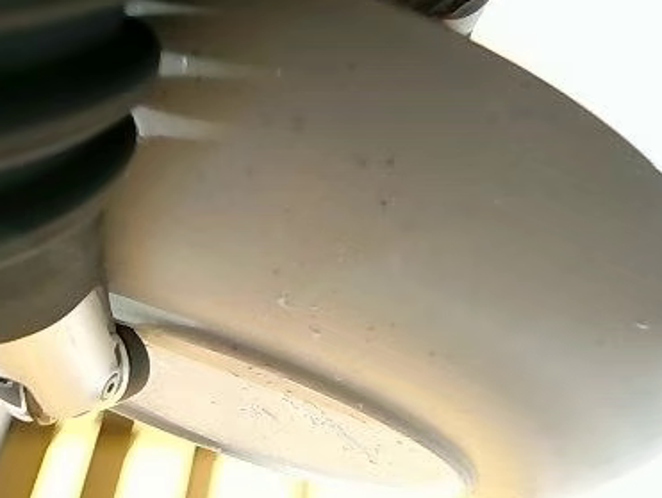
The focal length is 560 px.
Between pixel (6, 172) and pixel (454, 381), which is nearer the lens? pixel (6, 172)
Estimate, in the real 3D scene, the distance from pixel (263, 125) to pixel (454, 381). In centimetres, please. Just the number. 5.9
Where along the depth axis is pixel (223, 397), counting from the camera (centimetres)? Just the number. 13.9
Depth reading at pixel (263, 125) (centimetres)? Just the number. 8.6
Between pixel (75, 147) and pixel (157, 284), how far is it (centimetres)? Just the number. 3.6
